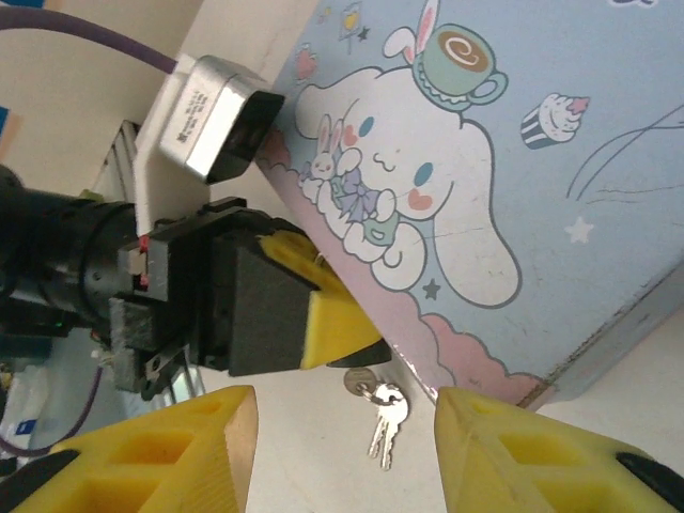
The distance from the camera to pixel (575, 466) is 62 millimeters.
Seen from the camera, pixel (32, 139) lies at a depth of 566 millimeters.
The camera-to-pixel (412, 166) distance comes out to 135 millimeters.
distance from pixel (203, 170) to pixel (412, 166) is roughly 75 millimeters
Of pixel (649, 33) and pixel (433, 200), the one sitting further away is pixel (433, 200).
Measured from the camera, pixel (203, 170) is 152 millimeters away.
